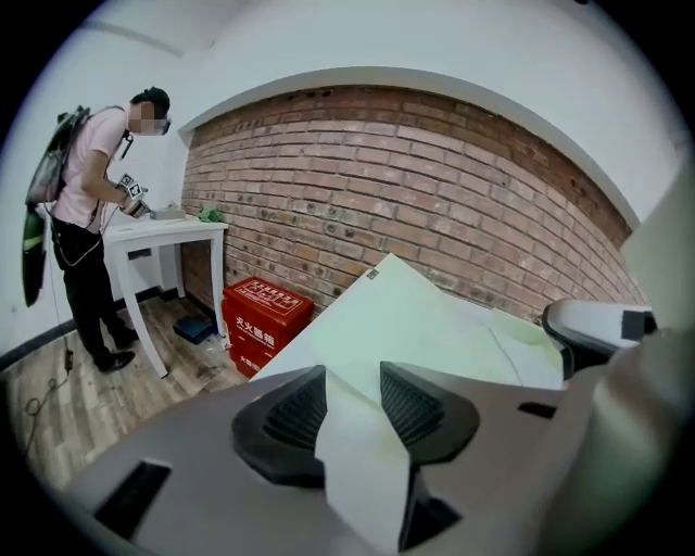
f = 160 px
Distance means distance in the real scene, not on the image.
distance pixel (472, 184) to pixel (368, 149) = 37.6cm
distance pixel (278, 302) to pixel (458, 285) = 67.2cm
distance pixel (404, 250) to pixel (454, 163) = 34.9cm
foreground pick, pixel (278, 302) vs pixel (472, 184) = pixel (472, 184)
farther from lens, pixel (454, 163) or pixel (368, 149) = pixel (368, 149)
